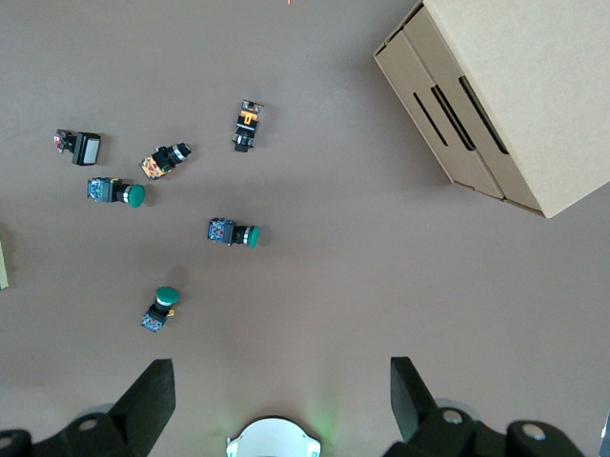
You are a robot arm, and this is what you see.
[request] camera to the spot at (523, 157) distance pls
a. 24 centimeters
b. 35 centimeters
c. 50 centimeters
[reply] b
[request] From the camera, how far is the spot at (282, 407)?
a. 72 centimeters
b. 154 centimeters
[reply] a
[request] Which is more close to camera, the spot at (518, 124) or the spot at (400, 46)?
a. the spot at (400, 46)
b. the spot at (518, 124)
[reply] b
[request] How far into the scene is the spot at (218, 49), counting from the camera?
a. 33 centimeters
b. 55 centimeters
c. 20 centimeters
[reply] b
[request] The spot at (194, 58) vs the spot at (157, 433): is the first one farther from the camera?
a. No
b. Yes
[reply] b
